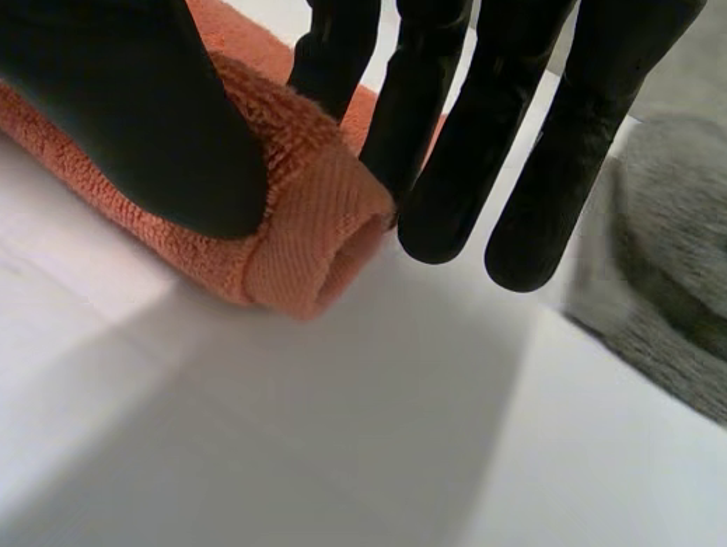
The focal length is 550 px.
Give the pixel coordinates of the grey cloth. If it isn't there, say NOT_FOUND. Answer: (709, 296)
